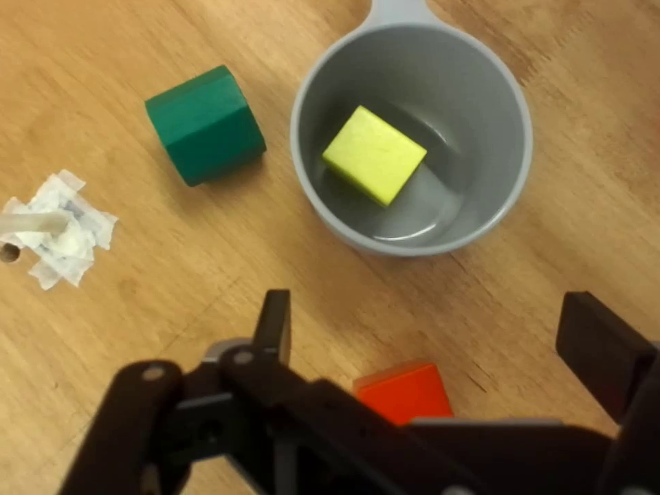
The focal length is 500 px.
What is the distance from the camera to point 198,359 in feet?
0.72

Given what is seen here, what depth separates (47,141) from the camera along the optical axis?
9.13 inches

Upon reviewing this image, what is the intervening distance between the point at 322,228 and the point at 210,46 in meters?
0.10

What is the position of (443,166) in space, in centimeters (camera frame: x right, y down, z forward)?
(5.2, -3.8, 23.4)

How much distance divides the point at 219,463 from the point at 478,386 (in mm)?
117

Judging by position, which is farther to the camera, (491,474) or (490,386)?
(490,386)

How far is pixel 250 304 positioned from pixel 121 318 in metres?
0.06

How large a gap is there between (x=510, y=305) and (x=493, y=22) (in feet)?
0.45

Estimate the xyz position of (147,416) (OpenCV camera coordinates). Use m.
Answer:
(-0.034, 0.032, 0.094)

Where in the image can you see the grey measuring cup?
(413, 243)

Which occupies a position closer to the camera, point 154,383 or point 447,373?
point 154,383

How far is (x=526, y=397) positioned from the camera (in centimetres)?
22.3

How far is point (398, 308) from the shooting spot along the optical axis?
226 mm

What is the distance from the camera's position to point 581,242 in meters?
0.23

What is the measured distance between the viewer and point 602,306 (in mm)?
142

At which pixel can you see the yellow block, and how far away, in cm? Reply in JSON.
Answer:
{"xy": [373, 155], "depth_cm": 20.2}

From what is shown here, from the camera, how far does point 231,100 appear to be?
0.650 feet

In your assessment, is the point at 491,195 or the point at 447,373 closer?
the point at 491,195

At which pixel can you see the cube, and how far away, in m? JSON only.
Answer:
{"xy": [406, 394], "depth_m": 0.191}

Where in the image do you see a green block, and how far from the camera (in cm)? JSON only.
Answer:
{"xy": [207, 125], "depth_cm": 19.6}

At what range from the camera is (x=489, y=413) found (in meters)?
0.22
